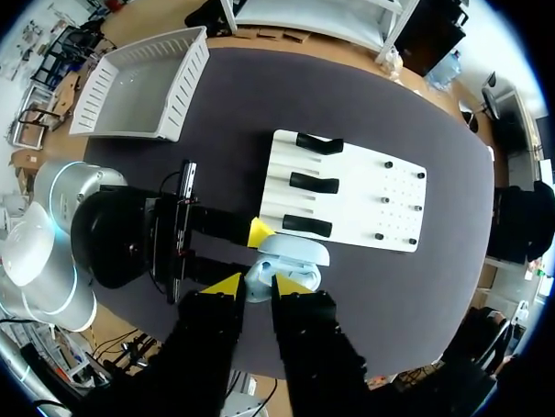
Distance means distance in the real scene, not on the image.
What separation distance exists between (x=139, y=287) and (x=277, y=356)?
1.043 ft

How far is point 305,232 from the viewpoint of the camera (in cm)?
29.3

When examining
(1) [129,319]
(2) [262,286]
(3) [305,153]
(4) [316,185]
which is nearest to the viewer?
(2) [262,286]

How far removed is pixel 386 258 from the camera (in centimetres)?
29.9

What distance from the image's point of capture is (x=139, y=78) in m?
0.299

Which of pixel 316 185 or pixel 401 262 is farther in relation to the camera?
pixel 401 262

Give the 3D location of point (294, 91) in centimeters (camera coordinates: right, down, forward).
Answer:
(3.4, -20.5, 29.6)

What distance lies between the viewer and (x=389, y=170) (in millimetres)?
290

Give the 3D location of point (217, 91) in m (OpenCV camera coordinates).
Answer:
(-0.106, -0.216, 0.298)

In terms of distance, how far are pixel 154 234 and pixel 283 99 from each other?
286 millimetres

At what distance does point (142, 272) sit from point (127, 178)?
28.5 centimetres

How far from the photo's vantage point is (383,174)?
290 mm

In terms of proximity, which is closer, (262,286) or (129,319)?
(262,286)

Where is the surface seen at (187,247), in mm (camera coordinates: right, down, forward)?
(-82, 36, 162)

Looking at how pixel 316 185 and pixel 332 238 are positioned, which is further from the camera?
pixel 332 238

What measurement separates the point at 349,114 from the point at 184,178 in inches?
11.37

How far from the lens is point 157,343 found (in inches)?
37.44

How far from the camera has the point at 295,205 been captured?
292mm

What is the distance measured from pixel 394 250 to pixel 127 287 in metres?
0.545

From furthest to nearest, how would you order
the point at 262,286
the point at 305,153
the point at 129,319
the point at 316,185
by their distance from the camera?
the point at 129,319 → the point at 305,153 → the point at 316,185 → the point at 262,286

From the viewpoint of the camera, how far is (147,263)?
132 mm

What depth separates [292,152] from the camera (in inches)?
11.41

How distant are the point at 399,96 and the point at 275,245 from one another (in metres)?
0.398
